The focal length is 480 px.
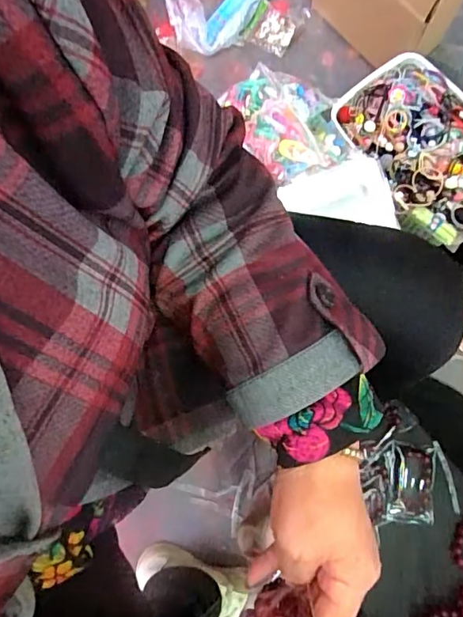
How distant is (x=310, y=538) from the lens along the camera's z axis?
26.7 cm

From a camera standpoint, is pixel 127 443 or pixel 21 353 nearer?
pixel 21 353

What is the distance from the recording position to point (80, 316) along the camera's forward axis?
0.709 ft

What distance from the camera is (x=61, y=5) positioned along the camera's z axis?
0.154 m

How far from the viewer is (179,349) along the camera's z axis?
38.0cm

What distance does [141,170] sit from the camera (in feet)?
0.794

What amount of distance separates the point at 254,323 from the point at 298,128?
40.9 centimetres

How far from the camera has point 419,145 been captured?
0.721 metres

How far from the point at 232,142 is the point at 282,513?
0.224m

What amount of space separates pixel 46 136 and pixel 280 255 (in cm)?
15.9

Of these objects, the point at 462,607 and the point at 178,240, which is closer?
the point at 178,240

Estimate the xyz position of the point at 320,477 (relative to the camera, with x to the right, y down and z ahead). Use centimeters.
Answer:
(5.1, 9.7, 27.6)

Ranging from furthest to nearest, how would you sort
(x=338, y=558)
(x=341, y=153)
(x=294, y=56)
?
(x=294, y=56) > (x=341, y=153) > (x=338, y=558)

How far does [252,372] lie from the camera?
29.2 cm

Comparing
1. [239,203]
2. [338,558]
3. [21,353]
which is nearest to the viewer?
[21,353]

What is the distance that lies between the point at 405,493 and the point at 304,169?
51.1cm

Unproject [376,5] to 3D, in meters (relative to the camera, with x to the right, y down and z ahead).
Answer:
(0.232, -0.486, 0.755)

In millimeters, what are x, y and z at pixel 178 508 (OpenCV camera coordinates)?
(-84, 315, 760)

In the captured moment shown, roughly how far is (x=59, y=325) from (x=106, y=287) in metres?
0.034

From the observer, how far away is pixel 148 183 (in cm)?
25.3

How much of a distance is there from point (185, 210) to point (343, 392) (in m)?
0.144

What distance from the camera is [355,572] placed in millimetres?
267

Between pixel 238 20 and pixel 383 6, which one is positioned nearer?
pixel 383 6
